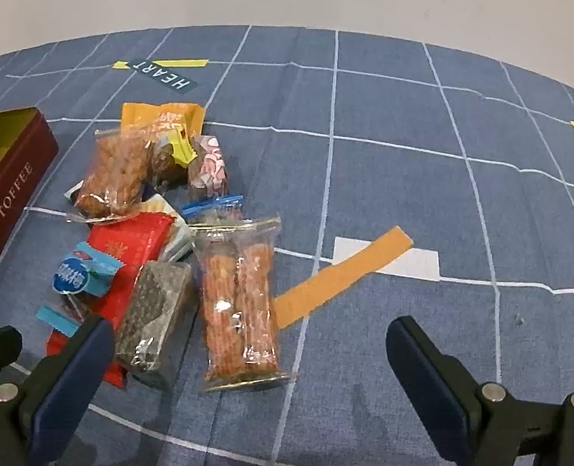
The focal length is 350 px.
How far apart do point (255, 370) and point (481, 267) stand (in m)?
0.166

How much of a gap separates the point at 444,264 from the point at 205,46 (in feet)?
1.290

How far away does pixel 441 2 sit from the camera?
371 millimetres

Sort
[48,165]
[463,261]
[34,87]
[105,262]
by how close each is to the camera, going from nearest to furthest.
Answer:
[105,262], [463,261], [48,165], [34,87]

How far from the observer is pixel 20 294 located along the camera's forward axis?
0.200m

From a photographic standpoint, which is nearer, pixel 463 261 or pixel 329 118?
pixel 463 261

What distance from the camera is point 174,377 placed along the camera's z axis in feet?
0.565

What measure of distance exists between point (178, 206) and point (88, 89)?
259 mm

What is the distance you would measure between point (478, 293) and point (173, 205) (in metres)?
0.224

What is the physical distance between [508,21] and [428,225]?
1.262 feet

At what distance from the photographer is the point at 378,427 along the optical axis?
0.535 feet

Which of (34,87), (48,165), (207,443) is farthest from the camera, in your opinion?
(34,87)

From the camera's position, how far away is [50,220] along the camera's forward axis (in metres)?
0.241

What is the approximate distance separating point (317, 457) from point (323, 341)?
0.066 metres

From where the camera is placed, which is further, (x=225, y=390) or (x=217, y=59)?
(x=217, y=59)

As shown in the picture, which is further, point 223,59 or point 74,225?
point 223,59

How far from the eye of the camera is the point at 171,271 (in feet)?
0.588

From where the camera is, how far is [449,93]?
34.8 centimetres

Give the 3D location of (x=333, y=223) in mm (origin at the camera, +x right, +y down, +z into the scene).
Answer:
(32, -6, 242)

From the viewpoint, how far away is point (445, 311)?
202mm

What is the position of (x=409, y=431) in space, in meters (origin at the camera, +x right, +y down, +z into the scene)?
(0.068, 0.107, 0.160)

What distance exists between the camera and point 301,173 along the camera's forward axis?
0.270 metres

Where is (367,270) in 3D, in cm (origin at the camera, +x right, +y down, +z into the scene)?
(5.1, 2.4, 22.0)
